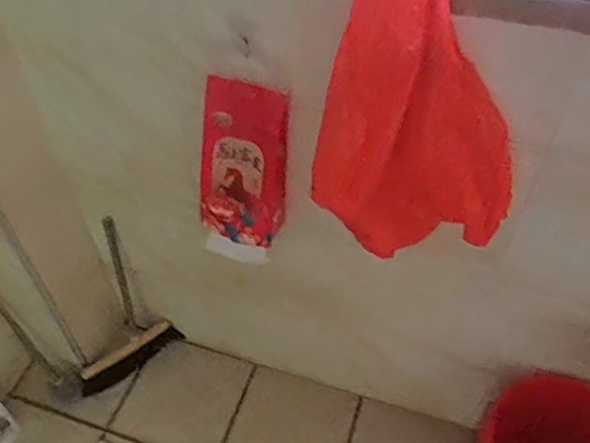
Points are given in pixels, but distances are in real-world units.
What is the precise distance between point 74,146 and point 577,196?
0.997m

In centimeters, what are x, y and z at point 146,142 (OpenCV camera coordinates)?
(-29.8, -15.7, 110.9)

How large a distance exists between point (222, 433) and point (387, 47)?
1.154m

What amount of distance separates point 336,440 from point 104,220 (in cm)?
79.7

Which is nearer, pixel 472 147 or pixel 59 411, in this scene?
pixel 472 147

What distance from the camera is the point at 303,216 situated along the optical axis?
1.061 metres

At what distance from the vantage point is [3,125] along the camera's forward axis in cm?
118.8

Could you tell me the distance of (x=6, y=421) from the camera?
4.479ft

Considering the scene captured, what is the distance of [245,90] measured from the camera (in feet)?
2.974

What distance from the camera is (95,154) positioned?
118.3 centimetres

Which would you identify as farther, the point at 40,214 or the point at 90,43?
the point at 40,214

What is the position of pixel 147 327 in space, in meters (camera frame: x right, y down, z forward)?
(-0.415, 0.297, 1.558)

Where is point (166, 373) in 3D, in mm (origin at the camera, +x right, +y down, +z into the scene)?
(-359, 424, 1545)

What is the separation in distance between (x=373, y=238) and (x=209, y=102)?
0.367m

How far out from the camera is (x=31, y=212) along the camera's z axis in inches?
53.08

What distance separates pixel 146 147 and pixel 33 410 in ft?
2.620

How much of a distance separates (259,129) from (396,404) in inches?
35.13

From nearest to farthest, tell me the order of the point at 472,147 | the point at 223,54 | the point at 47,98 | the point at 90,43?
1. the point at 472,147
2. the point at 223,54
3. the point at 90,43
4. the point at 47,98

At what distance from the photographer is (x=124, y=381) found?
5.018 ft

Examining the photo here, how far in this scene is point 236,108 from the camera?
36.49 inches

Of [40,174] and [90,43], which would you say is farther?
[40,174]

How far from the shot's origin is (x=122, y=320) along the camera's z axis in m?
1.530

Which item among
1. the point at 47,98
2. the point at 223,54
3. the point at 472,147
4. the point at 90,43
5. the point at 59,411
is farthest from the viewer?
the point at 59,411
